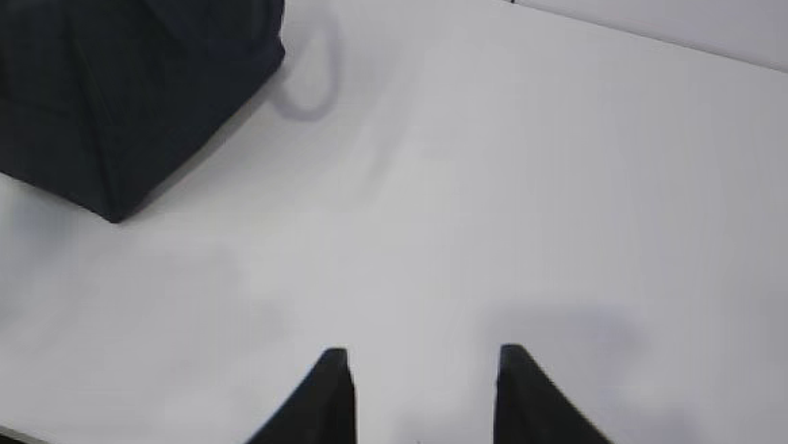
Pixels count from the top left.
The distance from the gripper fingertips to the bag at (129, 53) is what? 0.369 m.
